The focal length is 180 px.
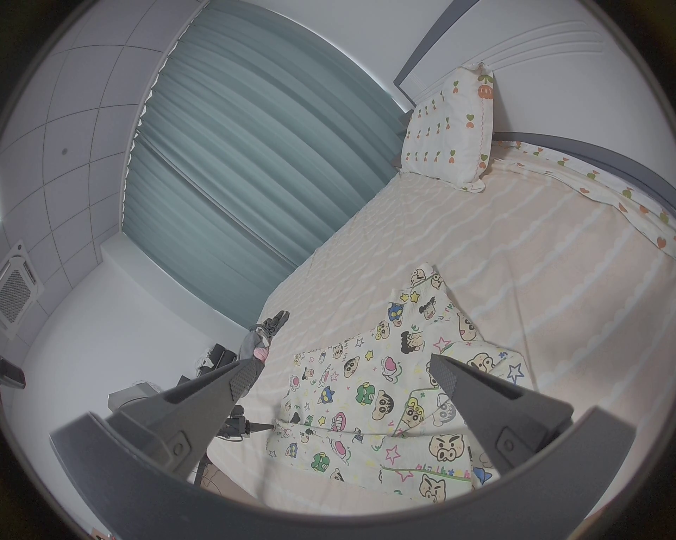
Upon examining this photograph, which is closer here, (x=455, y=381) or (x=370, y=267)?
(x=455, y=381)

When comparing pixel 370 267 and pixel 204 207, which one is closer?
pixel 370 267

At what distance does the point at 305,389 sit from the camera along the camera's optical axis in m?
0.474

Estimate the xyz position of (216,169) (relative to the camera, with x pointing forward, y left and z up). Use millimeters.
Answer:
(1327, 1095, 916)

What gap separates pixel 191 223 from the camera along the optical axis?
5.313 ft

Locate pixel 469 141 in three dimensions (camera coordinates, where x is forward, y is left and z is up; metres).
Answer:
(0.389, -0.386, 0.379)

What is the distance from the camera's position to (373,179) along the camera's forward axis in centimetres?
136.6

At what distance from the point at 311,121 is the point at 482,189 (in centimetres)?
130.1

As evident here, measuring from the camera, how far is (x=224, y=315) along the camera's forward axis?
250.2 cm

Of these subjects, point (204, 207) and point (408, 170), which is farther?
point (204, 207)

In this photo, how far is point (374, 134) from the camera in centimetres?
120.7

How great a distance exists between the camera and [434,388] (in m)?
0.232

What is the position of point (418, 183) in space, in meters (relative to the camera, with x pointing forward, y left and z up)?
(0.722, -0.357, 0.387)

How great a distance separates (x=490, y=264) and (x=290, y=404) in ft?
2.015

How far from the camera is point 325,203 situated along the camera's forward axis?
4.904 feet

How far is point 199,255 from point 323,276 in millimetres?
1851

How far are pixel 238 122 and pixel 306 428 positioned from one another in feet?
6.260

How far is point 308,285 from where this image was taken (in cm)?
102.3

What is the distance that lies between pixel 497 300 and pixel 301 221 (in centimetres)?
156.7

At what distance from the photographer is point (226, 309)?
2.400 meters

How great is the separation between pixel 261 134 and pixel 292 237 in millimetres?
943

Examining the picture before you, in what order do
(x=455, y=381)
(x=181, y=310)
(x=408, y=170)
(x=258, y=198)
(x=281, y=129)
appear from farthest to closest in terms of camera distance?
(x=181, y=310) → (x=258, y=198) → (x=281, y=129) → (x=408, y=170) → (x=455, y=381)

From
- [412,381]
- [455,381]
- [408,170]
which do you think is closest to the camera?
[455,381]
